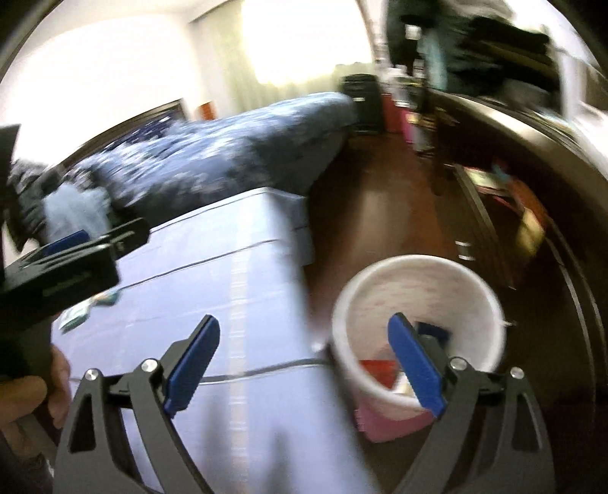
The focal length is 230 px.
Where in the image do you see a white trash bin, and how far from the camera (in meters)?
(422, 300), 0.361 meters

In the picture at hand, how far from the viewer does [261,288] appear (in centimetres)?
22.9

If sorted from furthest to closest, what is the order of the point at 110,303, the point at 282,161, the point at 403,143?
the point at 403,143 → the point at 282,161 → the point at 110,303

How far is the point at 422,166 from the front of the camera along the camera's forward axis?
1.56 metres

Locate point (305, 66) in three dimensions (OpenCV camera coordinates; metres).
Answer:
(0.003, -2.354, 2.261)

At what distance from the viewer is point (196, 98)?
2504 millimetres

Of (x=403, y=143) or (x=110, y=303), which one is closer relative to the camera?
(x=110, y=303)

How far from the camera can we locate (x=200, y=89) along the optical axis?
2.51 metres

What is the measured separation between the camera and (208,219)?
0.39 m

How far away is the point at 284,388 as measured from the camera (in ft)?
0.48

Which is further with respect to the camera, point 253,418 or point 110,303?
point 110,303

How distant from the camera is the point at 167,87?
201.7cm

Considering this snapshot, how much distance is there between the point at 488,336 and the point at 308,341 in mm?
234

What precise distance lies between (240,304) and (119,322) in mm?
190

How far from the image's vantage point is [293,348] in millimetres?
172

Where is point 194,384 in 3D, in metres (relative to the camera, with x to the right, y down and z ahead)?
(-0.043, 0.051, 0.072)

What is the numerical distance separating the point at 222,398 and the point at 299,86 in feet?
10.64

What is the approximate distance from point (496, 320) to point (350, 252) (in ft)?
2.67

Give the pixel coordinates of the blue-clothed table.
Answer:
(228, 304)
